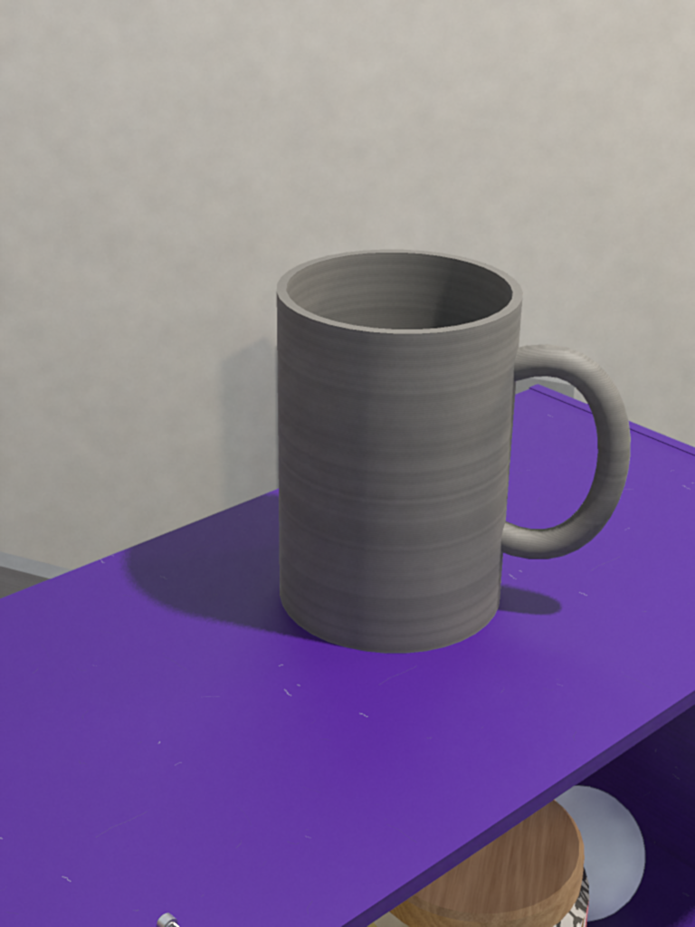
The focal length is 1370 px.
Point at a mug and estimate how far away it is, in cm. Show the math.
Location: (414, 446)
Endpoints: (452, 255), (456, 642)
Size in pixels = sqrt((456 - 452)^2 + (642 - 255)^2) = 387 px
Physical size ≈ 12.4 cm
Distance from the camera = focal length * physical size / size in pixels = 1370 * 12.4 / 387 = 43.9 cm
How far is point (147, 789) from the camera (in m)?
0.373
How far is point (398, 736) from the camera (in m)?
0.395
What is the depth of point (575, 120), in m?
2.491
